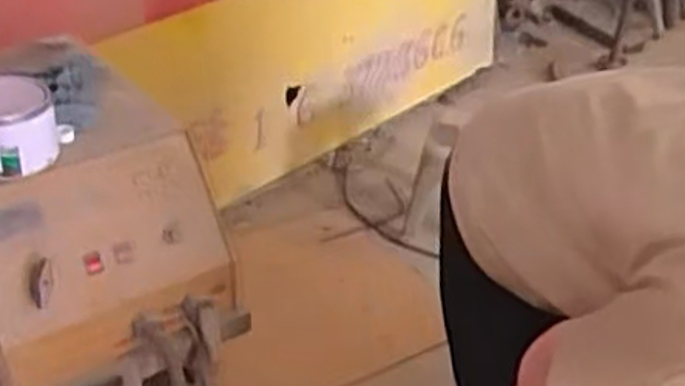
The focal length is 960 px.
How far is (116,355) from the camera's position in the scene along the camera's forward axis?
141.3cm

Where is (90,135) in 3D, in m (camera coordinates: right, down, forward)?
(-0.371, -0.085, 1.421)

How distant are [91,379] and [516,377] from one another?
2.068ft

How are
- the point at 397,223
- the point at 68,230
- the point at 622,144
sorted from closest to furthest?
the point at 622,144 → the point at 68,230 → the point at 397,223

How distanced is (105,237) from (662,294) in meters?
0.762

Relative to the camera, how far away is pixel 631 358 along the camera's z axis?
1031 millimetres

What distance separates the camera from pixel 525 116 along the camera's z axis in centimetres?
129.9

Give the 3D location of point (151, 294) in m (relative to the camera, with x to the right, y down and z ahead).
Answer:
(-0.280, 0.149, 1.411)

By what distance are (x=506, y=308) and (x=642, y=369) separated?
383 mm

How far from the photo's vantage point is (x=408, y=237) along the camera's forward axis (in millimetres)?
2904

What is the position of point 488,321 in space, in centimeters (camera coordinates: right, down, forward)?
(21.9, 19.3, 143.9)

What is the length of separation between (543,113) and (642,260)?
0.888 feet

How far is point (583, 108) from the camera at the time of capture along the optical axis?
1.242m

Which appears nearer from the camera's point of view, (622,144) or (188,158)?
(622,144)

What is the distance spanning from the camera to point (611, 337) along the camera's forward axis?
3.516 ft

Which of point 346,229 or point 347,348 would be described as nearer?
point 347,348

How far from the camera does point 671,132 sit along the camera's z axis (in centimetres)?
117.0

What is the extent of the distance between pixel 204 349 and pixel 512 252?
495 mm

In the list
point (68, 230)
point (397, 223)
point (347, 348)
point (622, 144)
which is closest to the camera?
point (622, 144)

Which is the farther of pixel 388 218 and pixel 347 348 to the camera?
pixel 388 218

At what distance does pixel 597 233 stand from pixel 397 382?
1.239 m

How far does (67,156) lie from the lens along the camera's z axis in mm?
1395

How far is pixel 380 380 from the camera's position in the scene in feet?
7.871
